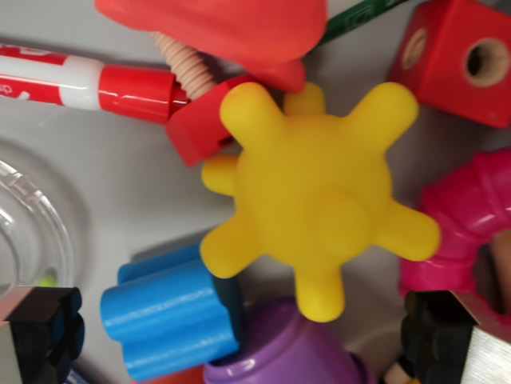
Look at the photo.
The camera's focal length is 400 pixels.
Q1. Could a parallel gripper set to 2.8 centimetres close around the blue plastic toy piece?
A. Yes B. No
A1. B.

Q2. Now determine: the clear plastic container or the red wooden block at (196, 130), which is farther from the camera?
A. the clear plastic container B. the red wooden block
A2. A.

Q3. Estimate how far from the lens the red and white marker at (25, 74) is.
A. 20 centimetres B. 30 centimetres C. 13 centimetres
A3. C.

